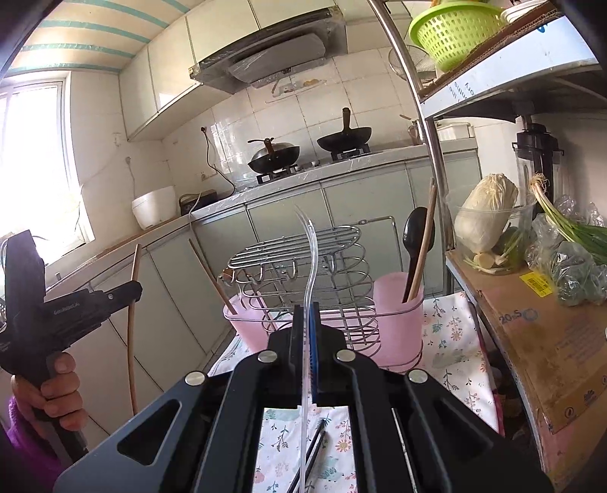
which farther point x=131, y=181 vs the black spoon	point x=131, y=181
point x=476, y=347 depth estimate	263 mm
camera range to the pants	not in view
